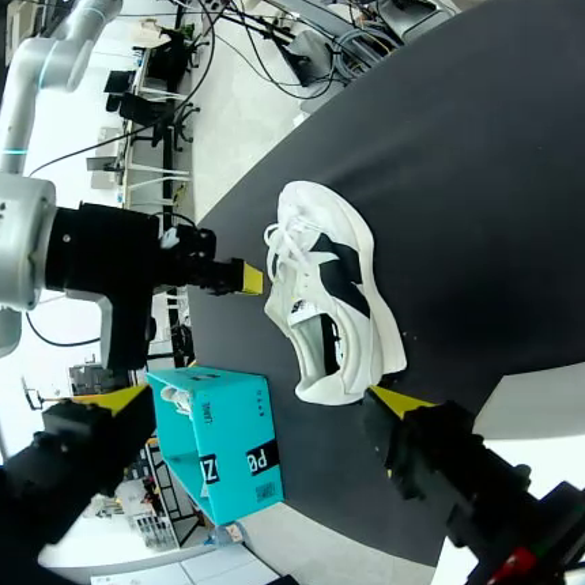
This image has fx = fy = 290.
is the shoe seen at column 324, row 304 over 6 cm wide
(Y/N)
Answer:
Y
